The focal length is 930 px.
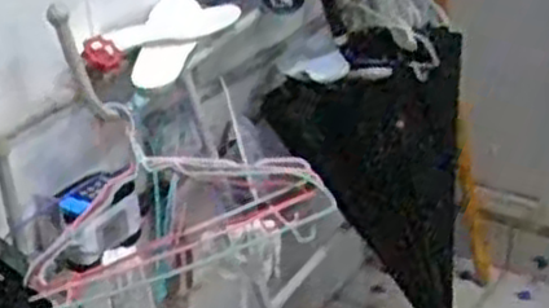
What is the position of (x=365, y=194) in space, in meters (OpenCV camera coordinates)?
(0.177, 0.081, 1.858)

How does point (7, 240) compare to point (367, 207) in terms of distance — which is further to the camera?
point (367, 207)

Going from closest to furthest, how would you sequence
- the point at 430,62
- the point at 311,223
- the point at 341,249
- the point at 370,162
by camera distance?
1. the point at 311,223
2. the point at 430,62
3. the point at 370,162
4. the point at 341,249

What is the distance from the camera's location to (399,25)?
5.534ft

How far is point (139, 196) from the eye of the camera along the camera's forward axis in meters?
1.403

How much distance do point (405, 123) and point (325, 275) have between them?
0.490 meters

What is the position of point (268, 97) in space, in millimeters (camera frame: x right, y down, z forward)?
(-11, -98, 1636)

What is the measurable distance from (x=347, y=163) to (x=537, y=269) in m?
0.616

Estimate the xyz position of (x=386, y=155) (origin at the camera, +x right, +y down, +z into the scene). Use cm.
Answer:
(20.4, 0.4, 175.9)

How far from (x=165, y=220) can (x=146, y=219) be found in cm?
2.8

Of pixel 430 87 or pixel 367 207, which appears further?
pixel 367 207

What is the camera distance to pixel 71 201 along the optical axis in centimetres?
131.8

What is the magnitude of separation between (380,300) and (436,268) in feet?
0.507

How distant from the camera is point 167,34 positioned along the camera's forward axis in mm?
1488

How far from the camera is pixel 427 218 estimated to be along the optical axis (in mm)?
1915

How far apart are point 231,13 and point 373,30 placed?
32.7 centimetres

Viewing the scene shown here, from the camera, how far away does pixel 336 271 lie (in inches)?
79.66

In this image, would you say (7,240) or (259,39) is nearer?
(7,240)

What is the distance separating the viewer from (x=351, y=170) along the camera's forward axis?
70.77 inches

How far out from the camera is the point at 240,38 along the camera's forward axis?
5.011ft

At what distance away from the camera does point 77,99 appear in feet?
4.213

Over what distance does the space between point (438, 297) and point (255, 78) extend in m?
0.739

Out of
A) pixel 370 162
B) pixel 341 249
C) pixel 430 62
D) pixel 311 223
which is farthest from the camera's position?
pixel 341 249
